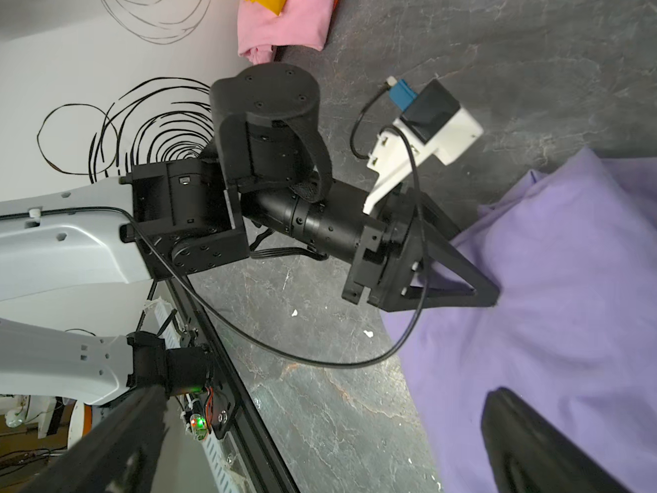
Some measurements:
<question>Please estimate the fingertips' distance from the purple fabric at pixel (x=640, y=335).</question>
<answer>Around 19.8 centimetres to the purple fabric at pixel (x=640, y=335).</answer>
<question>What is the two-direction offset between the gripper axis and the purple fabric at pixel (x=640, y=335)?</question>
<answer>The sideways and vertical offset from the gripper's axis to the purple fabric at pixel (x=640, y=335) is 17.5 centimetres to the right and 5.1 centimetres down.</answer>
